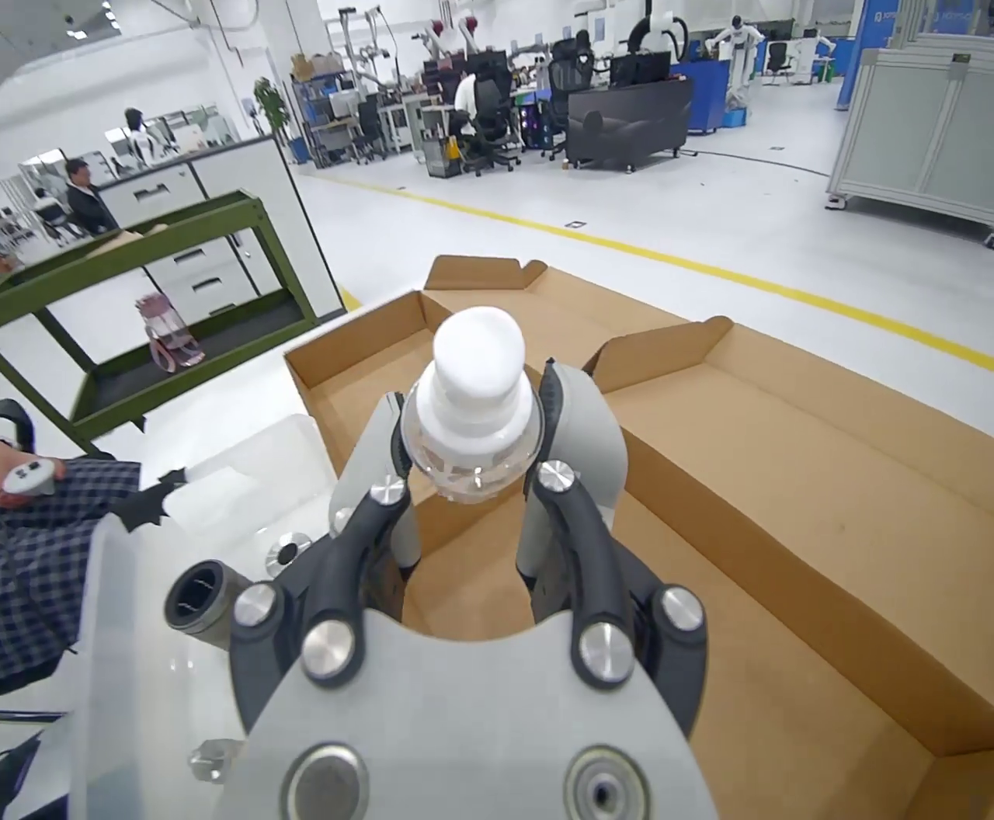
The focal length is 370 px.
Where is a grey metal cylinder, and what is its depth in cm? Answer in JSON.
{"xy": [202, 599], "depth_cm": 29.0}
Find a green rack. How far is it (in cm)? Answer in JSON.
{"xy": [126, 385], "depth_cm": 101.8}
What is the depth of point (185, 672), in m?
0.29
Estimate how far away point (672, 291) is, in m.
1.66
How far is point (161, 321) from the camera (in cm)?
101.6
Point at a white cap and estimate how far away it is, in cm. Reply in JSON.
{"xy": [474, 397], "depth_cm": 7.9}
